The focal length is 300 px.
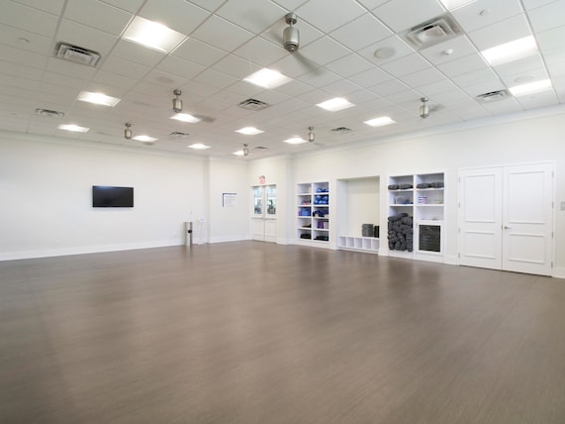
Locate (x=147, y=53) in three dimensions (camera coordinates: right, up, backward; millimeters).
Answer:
(-1717, 2022, -3945)

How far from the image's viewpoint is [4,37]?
11.8 feet

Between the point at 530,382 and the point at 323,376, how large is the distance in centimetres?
162

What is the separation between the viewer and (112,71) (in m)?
4.47

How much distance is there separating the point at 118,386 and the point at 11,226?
27.5 ft

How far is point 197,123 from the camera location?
7.13m

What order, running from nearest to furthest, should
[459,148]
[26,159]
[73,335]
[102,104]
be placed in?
[73,335] → [102,104] → [459,148] → [26,159]

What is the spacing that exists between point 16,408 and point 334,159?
9030 mm

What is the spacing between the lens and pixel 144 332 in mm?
3350

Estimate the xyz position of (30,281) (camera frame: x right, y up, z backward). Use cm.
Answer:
(-461, -128, -573)

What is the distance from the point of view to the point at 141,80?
187 inches

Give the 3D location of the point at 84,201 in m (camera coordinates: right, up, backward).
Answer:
(-5.90, 0.31, -9.28)

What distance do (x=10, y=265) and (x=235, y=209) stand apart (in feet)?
22.8

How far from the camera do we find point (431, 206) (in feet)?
25.1

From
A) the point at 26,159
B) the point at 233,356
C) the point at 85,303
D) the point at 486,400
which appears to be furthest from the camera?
the point at 26,159

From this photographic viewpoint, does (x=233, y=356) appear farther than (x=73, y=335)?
No

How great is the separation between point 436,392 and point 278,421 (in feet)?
3.89

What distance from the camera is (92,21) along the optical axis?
3.28m

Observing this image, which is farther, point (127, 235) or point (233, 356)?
point (127, 235)

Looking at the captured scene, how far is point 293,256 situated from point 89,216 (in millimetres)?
6277

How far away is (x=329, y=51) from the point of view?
3812 mm

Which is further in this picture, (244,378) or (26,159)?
(26,159)

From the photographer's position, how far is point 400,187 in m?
8.06
